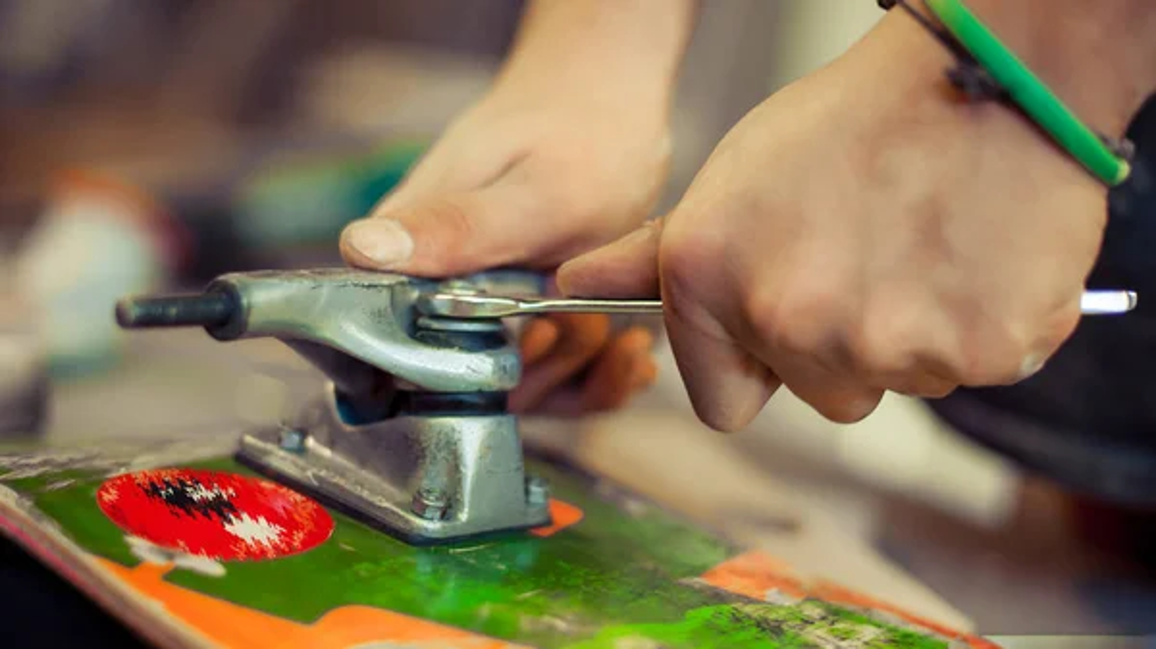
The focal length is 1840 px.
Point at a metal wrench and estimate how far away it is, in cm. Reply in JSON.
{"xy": [532, 303], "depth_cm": 43.0}
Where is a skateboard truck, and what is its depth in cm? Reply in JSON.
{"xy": [382, 393], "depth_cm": 45.6}
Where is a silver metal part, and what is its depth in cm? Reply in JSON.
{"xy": [409, 472], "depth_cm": 44.3}
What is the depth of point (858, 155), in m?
0.38
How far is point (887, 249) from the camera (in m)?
0.38
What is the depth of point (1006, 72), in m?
0.37
